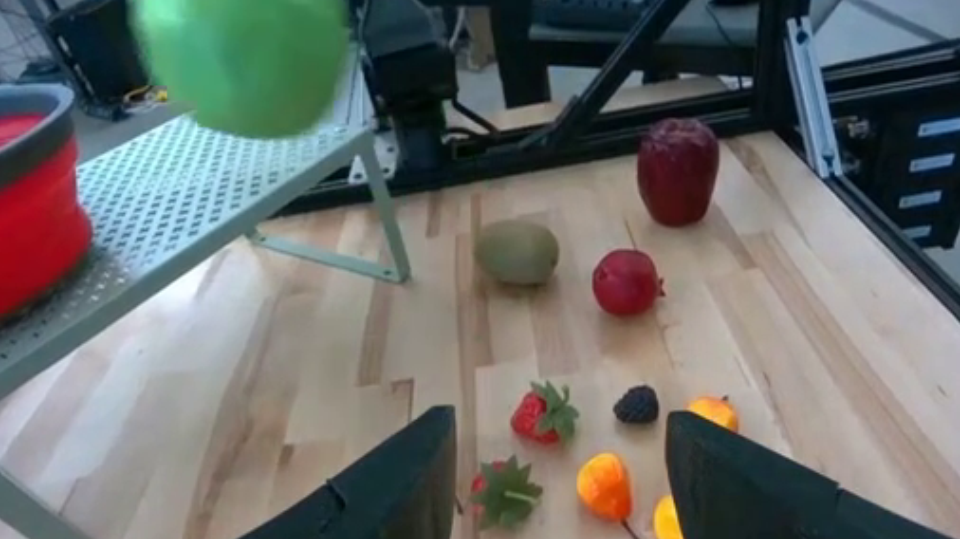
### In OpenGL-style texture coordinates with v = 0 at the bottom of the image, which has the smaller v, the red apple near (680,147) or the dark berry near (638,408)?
the dark berry

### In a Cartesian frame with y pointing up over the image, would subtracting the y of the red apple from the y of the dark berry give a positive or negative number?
negative

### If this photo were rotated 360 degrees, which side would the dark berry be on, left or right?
right

